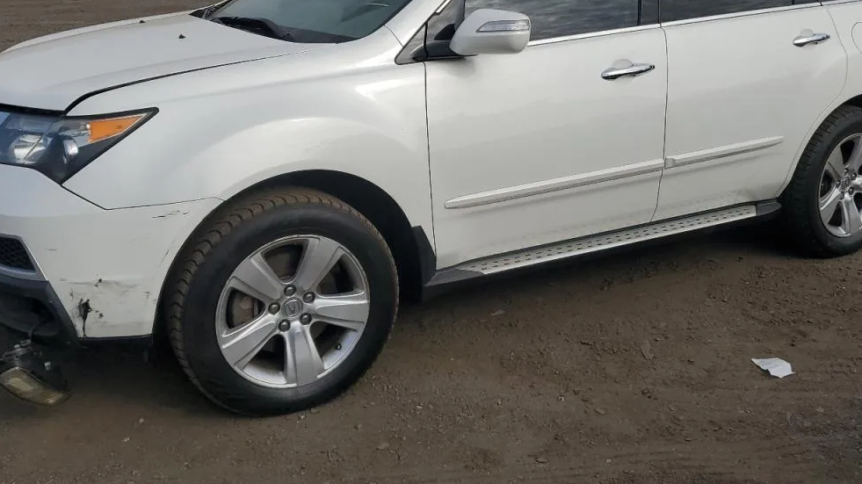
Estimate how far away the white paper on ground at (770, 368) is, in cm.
358.2
